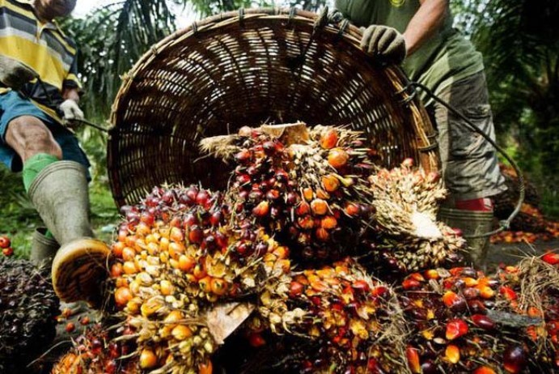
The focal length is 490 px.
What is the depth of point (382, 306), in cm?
95.4
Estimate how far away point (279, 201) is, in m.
1.055
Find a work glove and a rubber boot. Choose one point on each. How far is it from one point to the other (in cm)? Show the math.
Work glove: at (384, 44), depth: about 115.2 cm
Rubber boot: at (70, 232), depth: about 103.2 cm
Gap in the image plane: about 81.1 cm
Depth gap = 115.2 - 103.2 = 12.0 cm
Straight-line distance = sqrt(gap in the image plane^2 + depth gap^2) = sqrt(81.1^2 + 12.0^2) = 82.0 cm
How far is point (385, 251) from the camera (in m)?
1.129
